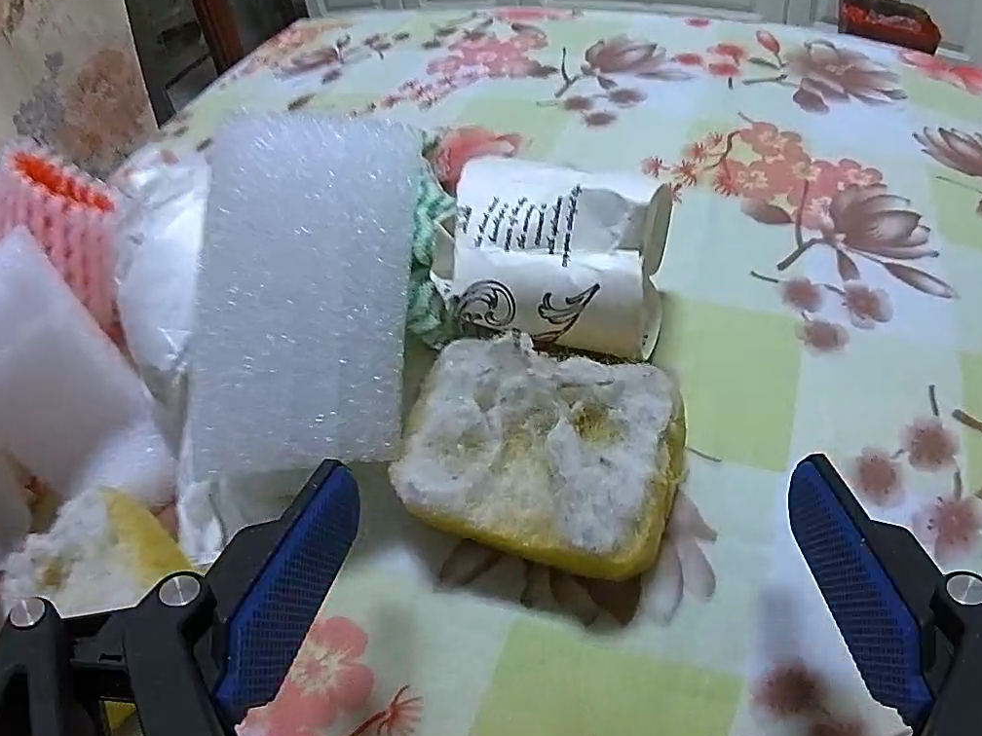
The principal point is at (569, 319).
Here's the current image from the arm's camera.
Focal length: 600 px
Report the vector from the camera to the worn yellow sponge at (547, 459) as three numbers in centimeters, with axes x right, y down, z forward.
(-0.6, 3.3, 13.1)
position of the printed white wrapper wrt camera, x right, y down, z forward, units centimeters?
(-0.7, -1.4, 15.2)
